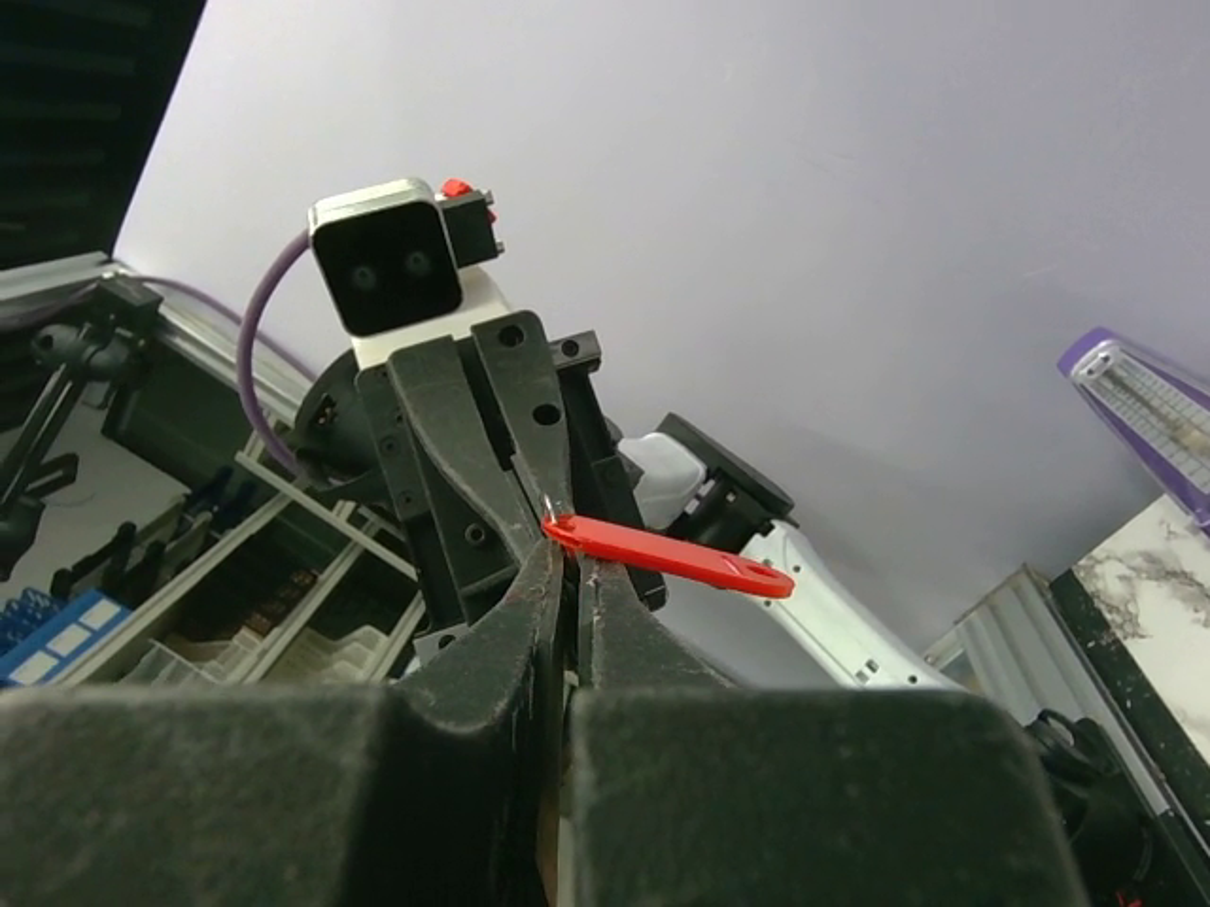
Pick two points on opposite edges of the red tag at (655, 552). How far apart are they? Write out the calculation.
Actual span ≈ 4.9 cm
Opposite edges: (542, 524), (792, 587)
Span in the image = sqrt((792 - 542)^2 + (587 - 524)^2) = 258 px
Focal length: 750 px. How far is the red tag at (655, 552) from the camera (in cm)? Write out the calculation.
Depth = focal length * actual span / span in the image = 750 * 4.9 / 258 = 14.2 cm
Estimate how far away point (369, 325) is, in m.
0.247
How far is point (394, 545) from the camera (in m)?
2.669
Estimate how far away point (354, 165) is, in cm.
66.2
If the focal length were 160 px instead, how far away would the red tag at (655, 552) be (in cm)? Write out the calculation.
Depth = focal length * actual span / span in the image = 160 * 4.9 / 258 = 3.0 cm
